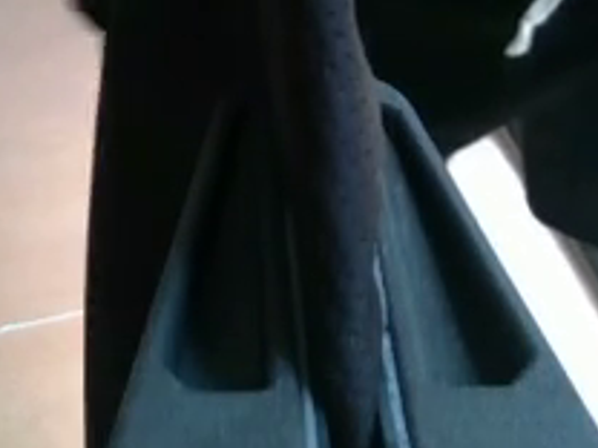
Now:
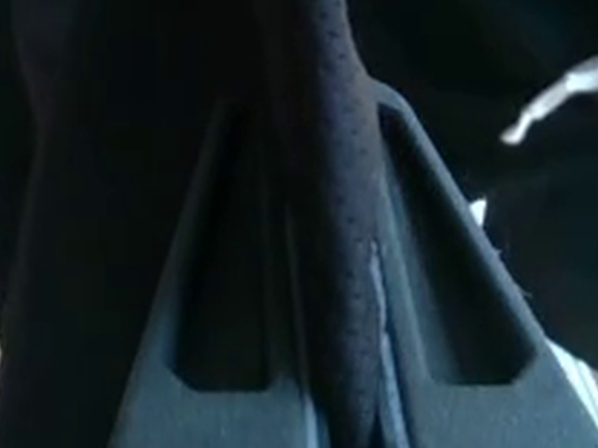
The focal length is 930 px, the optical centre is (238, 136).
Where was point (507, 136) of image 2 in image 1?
[512, 50]
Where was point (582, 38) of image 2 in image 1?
out of view
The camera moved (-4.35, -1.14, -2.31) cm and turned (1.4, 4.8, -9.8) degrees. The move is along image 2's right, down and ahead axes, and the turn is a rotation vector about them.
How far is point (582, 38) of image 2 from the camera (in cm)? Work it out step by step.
In image 1: out of view, so can't triangulate
Estimated depth ≈ 45.6 cm
